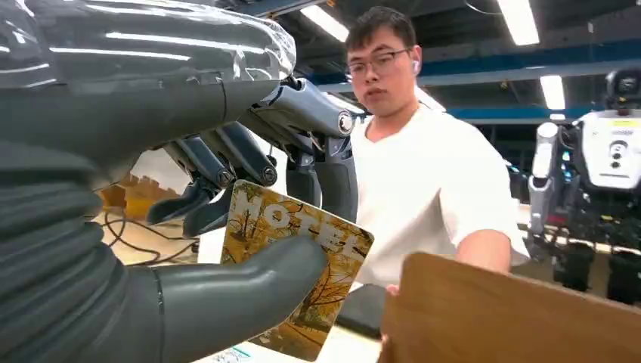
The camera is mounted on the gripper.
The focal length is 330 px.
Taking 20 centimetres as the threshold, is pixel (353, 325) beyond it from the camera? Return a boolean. true
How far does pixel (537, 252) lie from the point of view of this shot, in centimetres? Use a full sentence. The distance from the camera to pixel (537, 252) is 183.2 centimetres.
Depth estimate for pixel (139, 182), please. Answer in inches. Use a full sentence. The distance between the lens and pixel (139, 182) is 33.2 inches.
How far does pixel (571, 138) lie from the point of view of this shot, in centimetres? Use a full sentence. The range from the camera to pixel (571, 138) is 167.7 centimetres.
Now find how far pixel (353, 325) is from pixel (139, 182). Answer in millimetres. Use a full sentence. distance from pixel (139, 182) to pixel (353, 325) is roughly 704 millimetres
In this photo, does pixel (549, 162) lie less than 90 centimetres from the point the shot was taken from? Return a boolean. false
